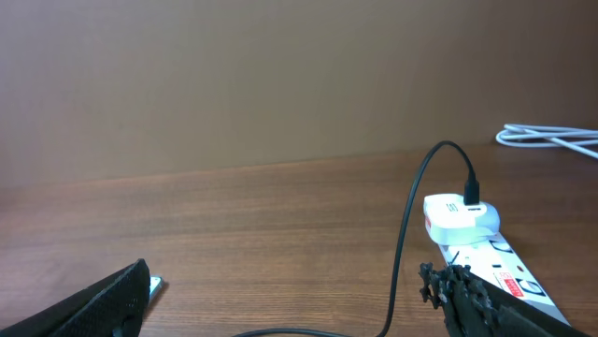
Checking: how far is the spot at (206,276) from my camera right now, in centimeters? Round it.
About 37 centimeters.
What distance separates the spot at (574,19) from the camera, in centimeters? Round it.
About 49 centimeters.
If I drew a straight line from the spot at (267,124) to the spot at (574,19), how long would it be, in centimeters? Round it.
About 55 centimeters.
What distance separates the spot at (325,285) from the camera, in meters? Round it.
About 0.33 meters.
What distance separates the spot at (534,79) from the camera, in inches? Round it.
About 21 inches.
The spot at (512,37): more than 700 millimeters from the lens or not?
No.
